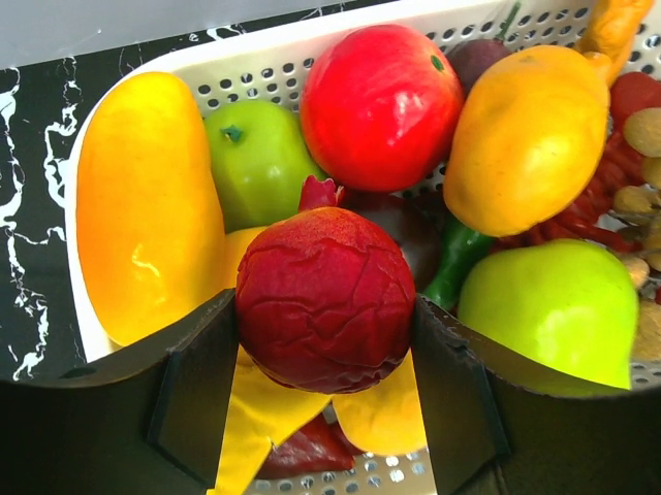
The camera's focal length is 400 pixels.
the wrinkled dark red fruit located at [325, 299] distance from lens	0.117 m
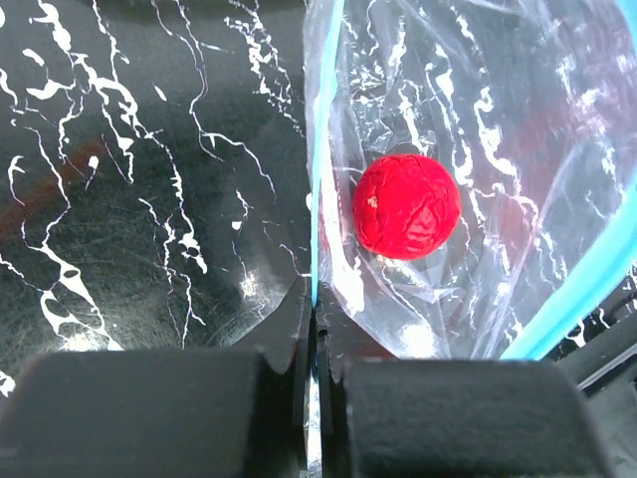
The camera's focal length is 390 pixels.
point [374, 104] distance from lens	0.295 m
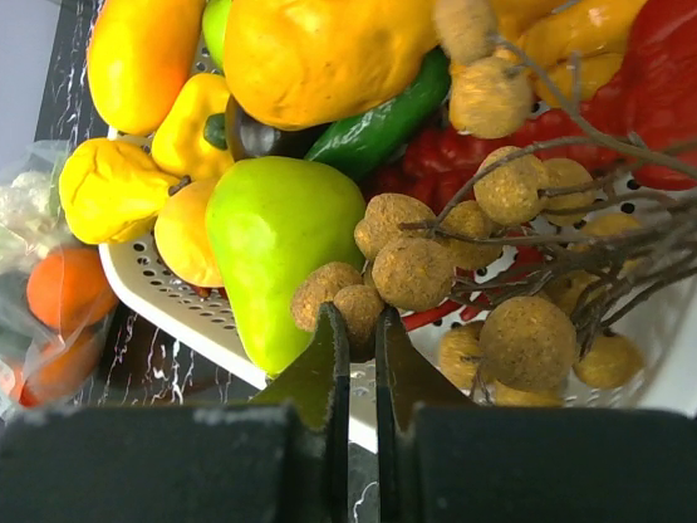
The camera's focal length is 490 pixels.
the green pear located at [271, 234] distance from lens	0.178 m
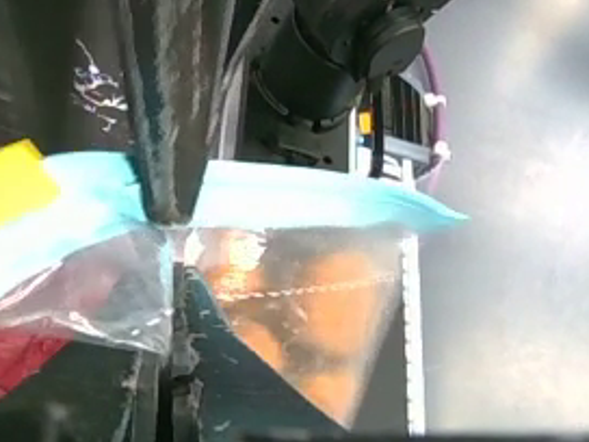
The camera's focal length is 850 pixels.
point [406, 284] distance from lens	0.505 m
